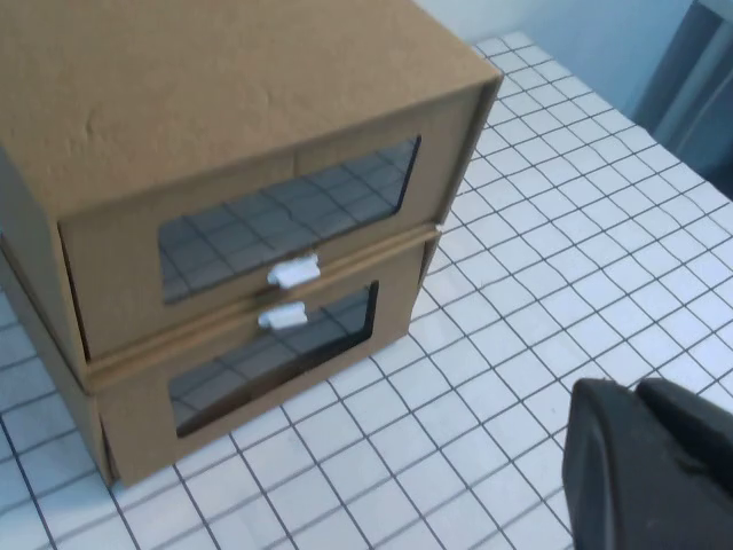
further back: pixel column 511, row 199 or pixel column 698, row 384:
pixel column 511, row 199
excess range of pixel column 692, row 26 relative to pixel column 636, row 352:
60.1cm
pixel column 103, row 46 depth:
36.9cm
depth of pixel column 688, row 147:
141.3cm
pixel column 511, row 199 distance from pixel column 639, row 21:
60.8cm
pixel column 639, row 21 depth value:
118.4cm
